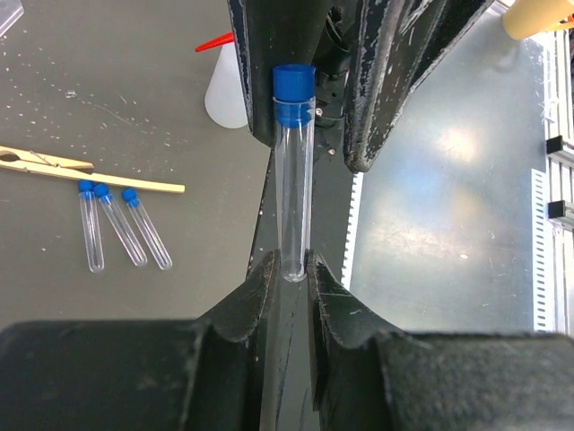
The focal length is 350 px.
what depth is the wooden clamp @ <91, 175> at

13.0 in

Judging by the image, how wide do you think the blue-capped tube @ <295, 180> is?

0.5 in

